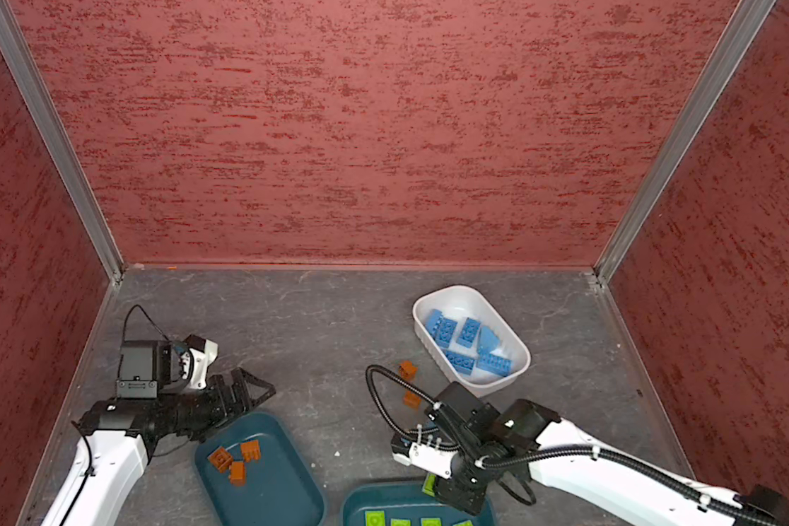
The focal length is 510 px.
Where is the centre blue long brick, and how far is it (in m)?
(466, 335), 1.098 m
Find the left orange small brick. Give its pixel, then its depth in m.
(223, 460), 0.904 m
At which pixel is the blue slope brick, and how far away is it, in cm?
(487, 340), 109.8 cm
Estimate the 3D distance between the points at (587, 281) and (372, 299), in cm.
53.2
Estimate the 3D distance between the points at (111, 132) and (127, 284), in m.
0.365
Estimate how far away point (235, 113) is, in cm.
97.0
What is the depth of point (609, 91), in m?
0.949
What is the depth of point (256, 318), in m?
1.148
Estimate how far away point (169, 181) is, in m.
1.096
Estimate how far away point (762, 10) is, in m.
0.825
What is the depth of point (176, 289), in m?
1.213
